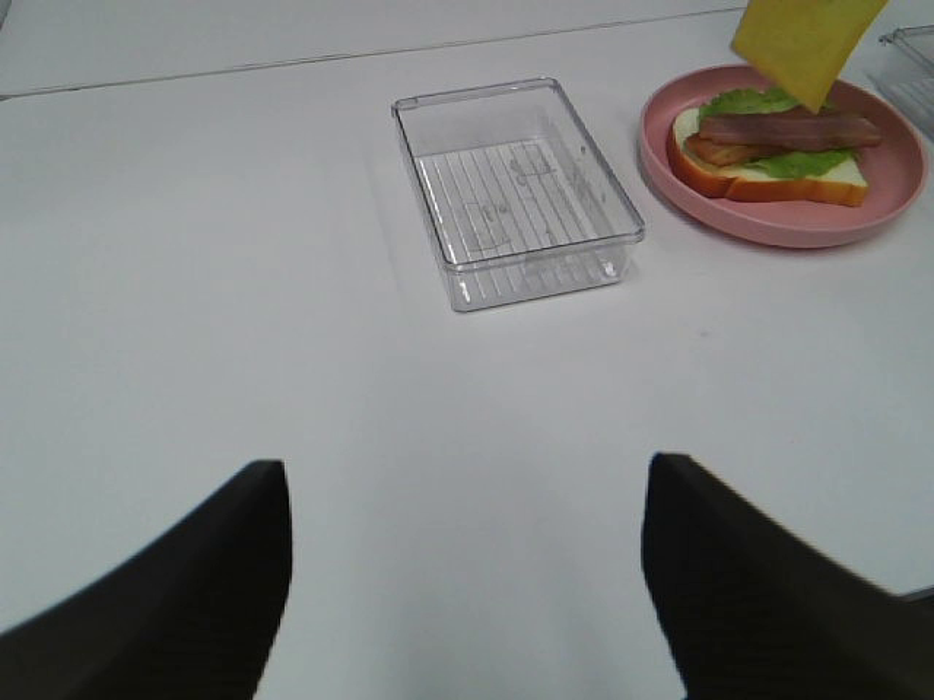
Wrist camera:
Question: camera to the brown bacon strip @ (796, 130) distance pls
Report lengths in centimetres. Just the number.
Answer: 54.4

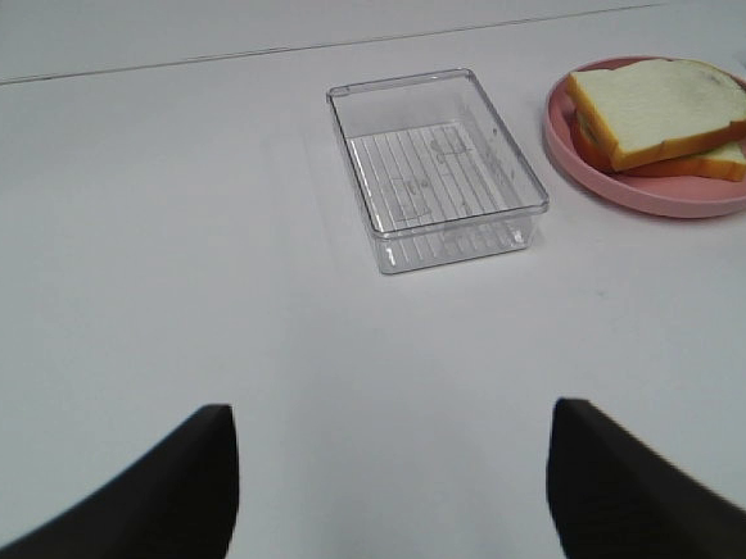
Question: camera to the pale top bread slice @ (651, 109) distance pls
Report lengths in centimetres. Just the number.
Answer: 52.9

